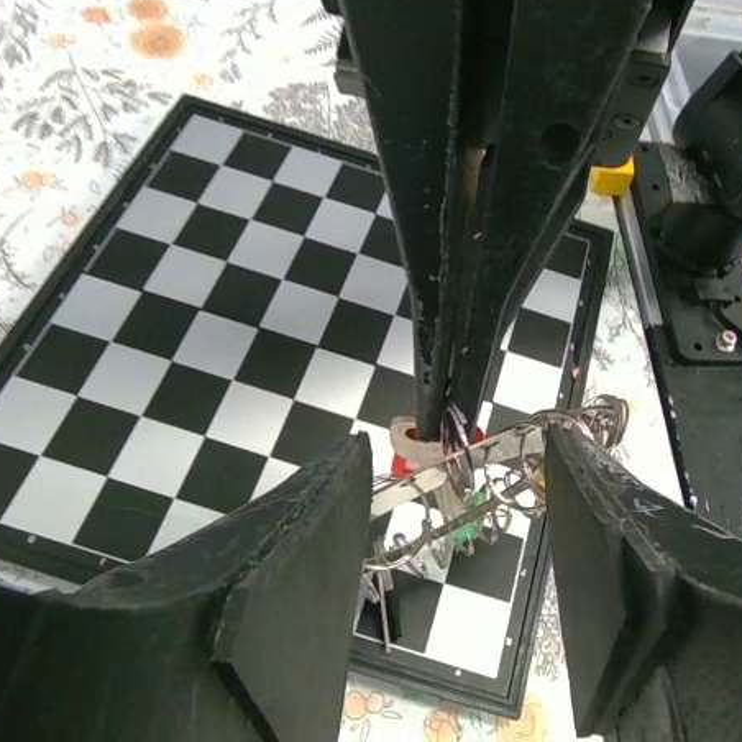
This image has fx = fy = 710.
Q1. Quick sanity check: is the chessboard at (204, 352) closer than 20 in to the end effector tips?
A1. Yes

